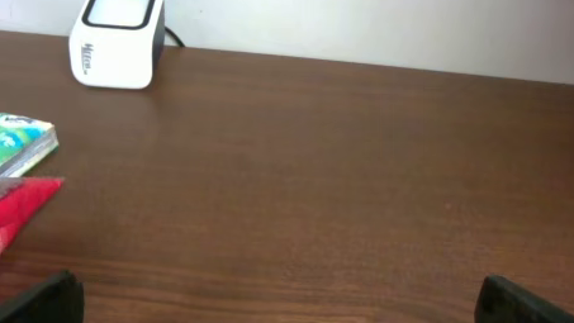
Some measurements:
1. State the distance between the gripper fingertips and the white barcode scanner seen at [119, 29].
434 mm.
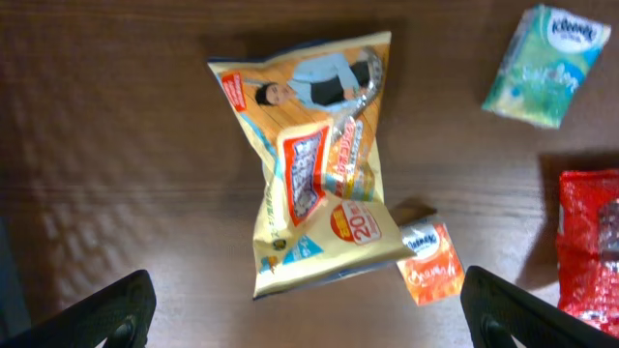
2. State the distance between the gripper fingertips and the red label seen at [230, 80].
180 mm.
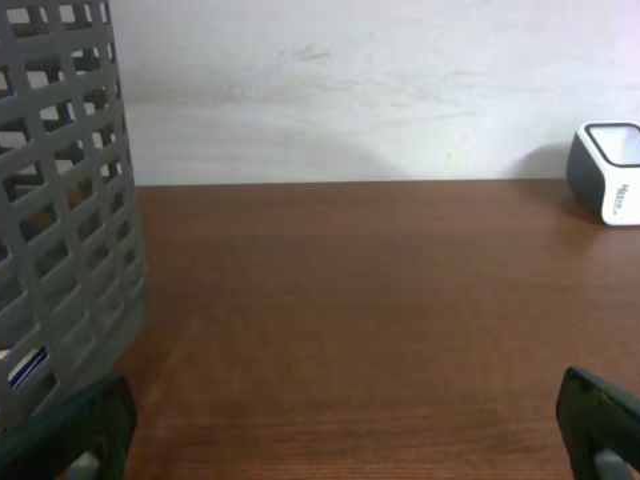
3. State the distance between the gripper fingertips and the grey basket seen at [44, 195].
203 mm.
